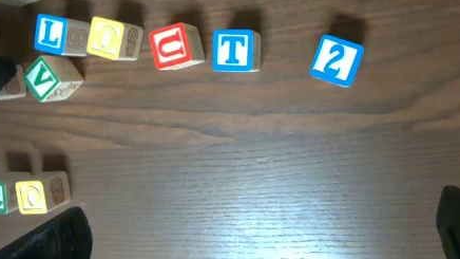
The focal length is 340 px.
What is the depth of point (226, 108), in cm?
28.8
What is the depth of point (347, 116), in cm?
26.6
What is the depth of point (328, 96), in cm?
26.8
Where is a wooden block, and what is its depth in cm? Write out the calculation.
Position in the image: (176, 48)
Opposite edges: (152, 53), (199, 40)
Span in the image = √((199 - 152)² + (53 - 40)²) = 49 px
Physical span ≈ 3.9 cm
Distance from the camera = focal length · physical span / span in the image = 340 · 3.9 / 49 = 27.1 cm
